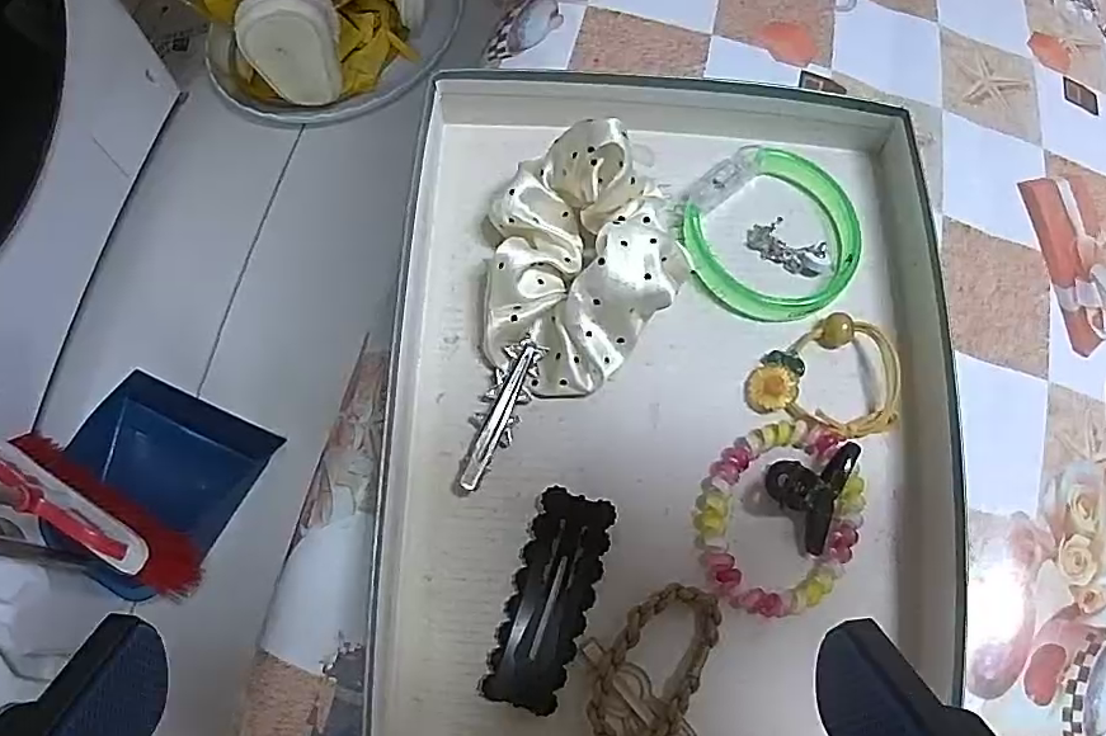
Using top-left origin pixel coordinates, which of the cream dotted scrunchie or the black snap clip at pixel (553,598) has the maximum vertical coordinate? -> the black snap clip
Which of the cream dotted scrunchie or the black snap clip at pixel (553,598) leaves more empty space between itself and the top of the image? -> the black snap clip
